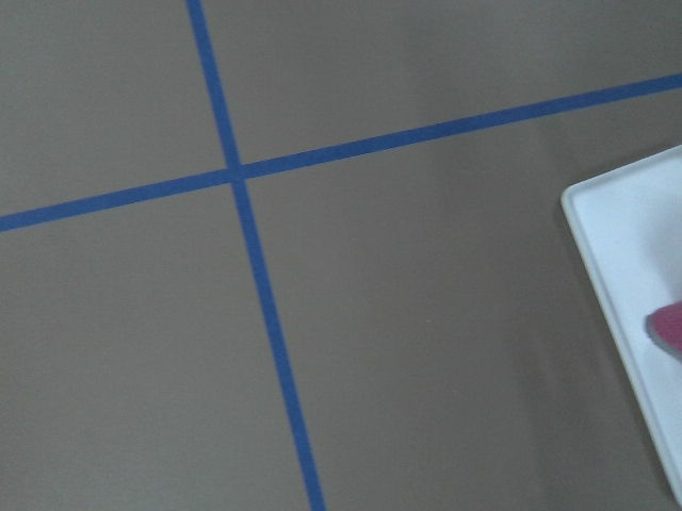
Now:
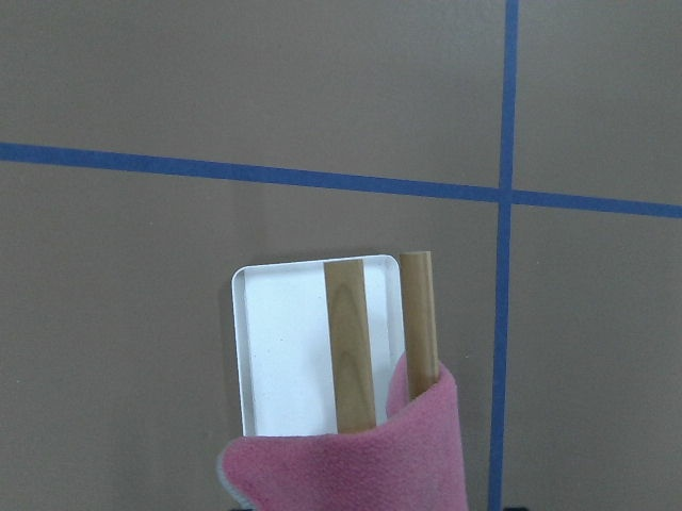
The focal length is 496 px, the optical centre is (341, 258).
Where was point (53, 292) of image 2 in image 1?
[492, 235]
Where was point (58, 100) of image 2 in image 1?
[453, 81]
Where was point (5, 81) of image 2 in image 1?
[411, 78]
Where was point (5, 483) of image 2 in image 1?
[498, 395]
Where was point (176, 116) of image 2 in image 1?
[546, 63]
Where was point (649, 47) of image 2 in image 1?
out of view
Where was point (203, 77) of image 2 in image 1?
[558, 22]
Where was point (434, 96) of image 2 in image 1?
out of view
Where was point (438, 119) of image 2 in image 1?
out of view
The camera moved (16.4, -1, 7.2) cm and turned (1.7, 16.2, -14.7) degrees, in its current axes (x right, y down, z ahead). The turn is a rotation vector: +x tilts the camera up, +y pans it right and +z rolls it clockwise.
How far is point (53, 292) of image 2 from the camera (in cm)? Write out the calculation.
Same point in image 1: (492, 235)
Lens distortion: small
Corrected for the turn = (492, 235) rotated by (-1.7, -16.2, 14.7) degrees = (348, 270)
Parallax in x = 348 - 53 = 295 px
Pixels from centre = 348 - 341 = 7 px
Depth = (focal length · move right - pixels from centre · move ahead) / parallax = (496 · 16.4 - 7 · 7.2) / 295 = (8134.4 - 50.4) / 295 = 8084 / 295 = 27.4 cm
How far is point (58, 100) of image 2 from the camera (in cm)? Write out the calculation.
Same point in image 1: (453, 81)
Lens distortion: small
Corrected for the turn = (453, 81) rotated by (-1.7, -16.2, 14.7) degrees = (349, 118)
Parallax in x = 349 - 58 = 291 px
Pixels from centre = 349 - 341 = 8 px
Depth = (focal length · move right - pixels from centre · move ahead) / parallax = (496 · 16.4 - 8 · 7.2) / 291 = (8134.4 - 57.6) / 291 = 8076.8 / 291 = 27.8 cm
